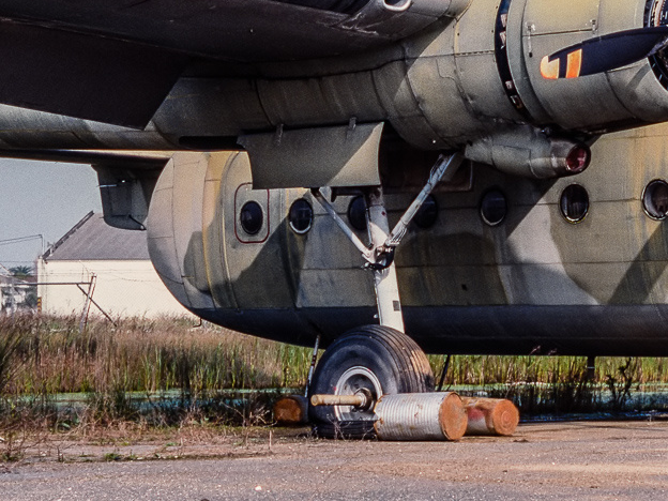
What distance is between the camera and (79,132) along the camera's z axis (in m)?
20.5

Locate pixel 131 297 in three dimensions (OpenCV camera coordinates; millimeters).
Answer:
(-9210, 2101, 78356)

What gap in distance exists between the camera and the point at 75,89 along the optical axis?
59.3 feet

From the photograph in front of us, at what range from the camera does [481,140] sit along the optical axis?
55.5 feet

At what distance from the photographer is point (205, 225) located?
2179 centimetres

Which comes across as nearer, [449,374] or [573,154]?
[573,154]

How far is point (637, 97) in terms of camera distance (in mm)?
15401

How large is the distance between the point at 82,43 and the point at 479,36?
4204 mm

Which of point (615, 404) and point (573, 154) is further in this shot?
point (615, 404)

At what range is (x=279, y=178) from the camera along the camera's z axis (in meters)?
18.2

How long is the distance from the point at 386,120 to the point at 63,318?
42.2 metres

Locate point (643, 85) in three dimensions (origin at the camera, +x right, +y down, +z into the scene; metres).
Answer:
(2.91, -1.56, 15.31)

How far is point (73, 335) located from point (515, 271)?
38.8 ft

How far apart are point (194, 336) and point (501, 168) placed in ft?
93.8

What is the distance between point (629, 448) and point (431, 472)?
9.21 ft

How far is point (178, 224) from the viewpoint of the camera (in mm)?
22175

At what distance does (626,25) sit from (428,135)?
264cm

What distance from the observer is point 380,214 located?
17.8 metres

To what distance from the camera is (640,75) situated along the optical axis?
1526 cm

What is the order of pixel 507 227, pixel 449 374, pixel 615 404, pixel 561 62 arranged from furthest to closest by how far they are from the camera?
1. pixel 449 374
2. pixel 615 404
3. pixel 507 227
4. pixel 561 62

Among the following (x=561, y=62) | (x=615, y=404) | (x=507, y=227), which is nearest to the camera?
(x=561, y=62)

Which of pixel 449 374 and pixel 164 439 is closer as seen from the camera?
pixel 164 439

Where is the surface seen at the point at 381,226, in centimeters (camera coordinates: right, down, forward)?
(52, -26, 1787)
